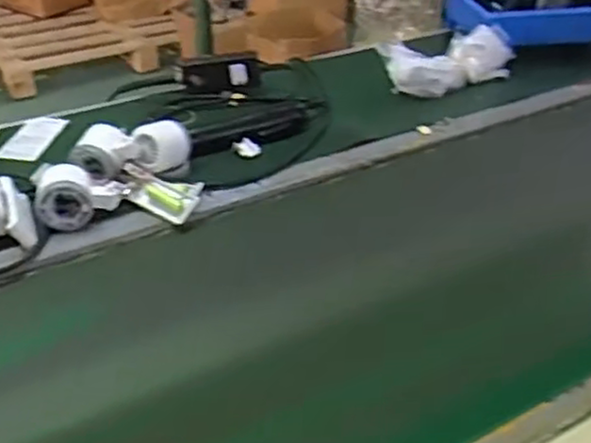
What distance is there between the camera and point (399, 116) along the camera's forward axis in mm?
1016

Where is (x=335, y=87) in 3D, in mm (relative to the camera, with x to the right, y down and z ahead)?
(61, -206, 1095)

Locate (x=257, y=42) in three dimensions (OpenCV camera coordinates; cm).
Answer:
(-14.2, -67.4, 268.6)

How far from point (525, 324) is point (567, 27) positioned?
67.2cm

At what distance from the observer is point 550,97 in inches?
42.14

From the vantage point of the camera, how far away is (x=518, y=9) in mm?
1161

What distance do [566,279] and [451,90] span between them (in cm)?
39.1

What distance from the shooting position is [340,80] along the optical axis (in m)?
1.118

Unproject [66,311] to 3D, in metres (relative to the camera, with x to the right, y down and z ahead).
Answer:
(-0.230, 0.091, 0.714)

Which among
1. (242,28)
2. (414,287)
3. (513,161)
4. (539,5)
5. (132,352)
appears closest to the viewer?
(132,352)

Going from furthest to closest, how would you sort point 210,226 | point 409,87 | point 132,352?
1. point 409,87
2. point 210,226
3. point 132,352

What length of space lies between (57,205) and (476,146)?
554 mm

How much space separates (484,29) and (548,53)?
0.123m

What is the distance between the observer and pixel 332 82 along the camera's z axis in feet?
3.618

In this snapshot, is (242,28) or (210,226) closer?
(210,226)

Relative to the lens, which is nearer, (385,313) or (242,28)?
(385,313)

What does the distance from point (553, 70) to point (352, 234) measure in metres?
0.513

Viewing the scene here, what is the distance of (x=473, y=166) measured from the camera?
0.945 m

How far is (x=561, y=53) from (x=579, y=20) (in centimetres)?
7.7

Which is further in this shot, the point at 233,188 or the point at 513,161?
the point at 513,161

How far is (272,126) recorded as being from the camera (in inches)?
38.12

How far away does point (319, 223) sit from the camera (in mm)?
827

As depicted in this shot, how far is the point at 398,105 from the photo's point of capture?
1058mm
